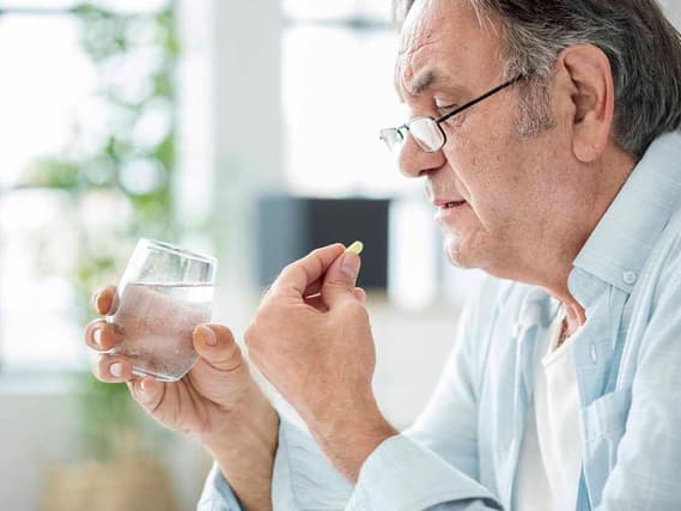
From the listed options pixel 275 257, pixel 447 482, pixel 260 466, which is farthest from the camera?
pixel 275 257

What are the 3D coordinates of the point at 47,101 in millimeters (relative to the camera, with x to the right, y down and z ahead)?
(-1496, -788, 5410)

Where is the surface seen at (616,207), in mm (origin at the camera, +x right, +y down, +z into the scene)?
(393, -68, 1502)

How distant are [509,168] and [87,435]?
3.69 metres

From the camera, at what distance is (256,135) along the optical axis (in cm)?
525

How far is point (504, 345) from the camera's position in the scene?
5.92 ft

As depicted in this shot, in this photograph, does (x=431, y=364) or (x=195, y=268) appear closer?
(x=195, y=268)

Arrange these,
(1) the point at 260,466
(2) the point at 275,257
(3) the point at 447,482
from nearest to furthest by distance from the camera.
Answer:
(3) the point at 447,482 → (1) the point at 260,466 → (2) the point at 275,257

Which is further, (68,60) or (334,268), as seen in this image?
(68,60)

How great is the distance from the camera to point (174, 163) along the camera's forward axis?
203 inches

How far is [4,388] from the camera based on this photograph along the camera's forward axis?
520 cm

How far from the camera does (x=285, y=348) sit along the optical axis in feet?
4.61

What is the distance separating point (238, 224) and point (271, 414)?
356cm

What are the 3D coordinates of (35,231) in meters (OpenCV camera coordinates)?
(-1.47, -0.12, 5.12)

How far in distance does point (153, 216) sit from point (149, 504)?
131 centimetres

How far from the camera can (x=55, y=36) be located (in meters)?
5.44

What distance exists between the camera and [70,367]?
541 cm

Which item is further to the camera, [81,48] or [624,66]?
[81,48]

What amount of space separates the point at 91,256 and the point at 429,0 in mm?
3511

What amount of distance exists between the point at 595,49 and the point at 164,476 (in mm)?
3789

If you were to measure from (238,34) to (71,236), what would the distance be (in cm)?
128

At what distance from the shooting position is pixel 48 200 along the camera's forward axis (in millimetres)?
5343

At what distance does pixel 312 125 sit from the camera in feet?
19.0
